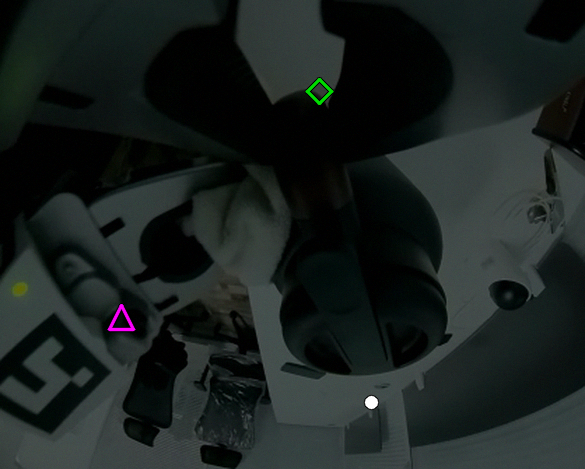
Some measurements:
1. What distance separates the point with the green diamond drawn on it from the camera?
215 mm
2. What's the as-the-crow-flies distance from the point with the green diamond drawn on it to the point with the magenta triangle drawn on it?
264 mm
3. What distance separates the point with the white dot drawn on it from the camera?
839 mm
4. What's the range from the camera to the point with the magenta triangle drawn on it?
88 mm
